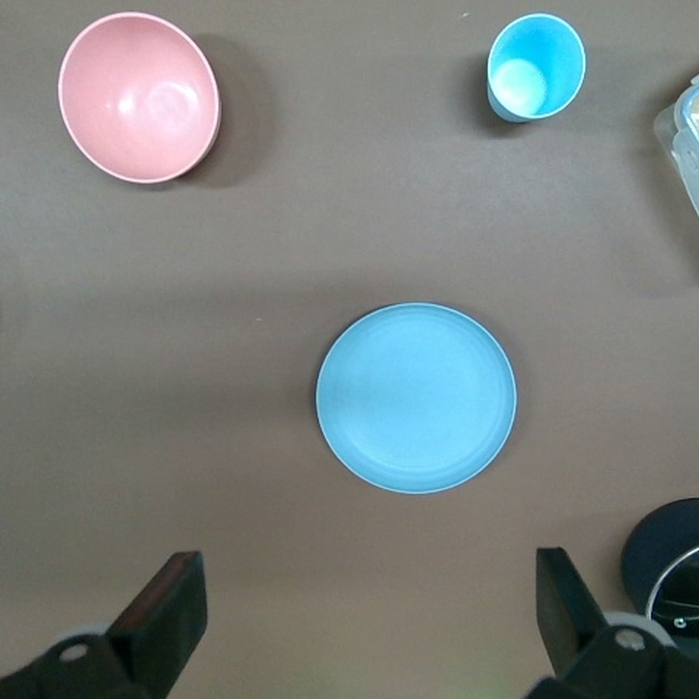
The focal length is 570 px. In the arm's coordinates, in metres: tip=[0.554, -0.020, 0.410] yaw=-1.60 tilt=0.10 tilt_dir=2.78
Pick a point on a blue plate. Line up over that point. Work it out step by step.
Blue plate: pixel (417, 386)
Going straight down, the gripper lands at: (409, 322)
Offset right in the image ≈ 0.008 m
Offset up in the image ≈ -0.067 m
Image right, in the arm's axes = (cos(yaw), sin(yaw)) = (cos(-1.60), sin(-1.60)) = (-0.029, -1.000)
Image up, in the arm's axes = (-sin(yaw), cos(yaw)) = (1.000, -0.029)
Move = offset right × image right + offset up × image up = 0.008 × (-0.029, -1.000) + (-0.067) × (1.000, -0.029) = (-0.067, -0.006) m
Goal = tip + move = (0.554, -0.020) + (-0.067, -0.006) = (0.487, -0.026) m
Length of the move = √((-0.067)² + (-0.006)²) = 0.067 m
Already lined up (within 0.02 m)? 0.067 ≥ 0.02, so no
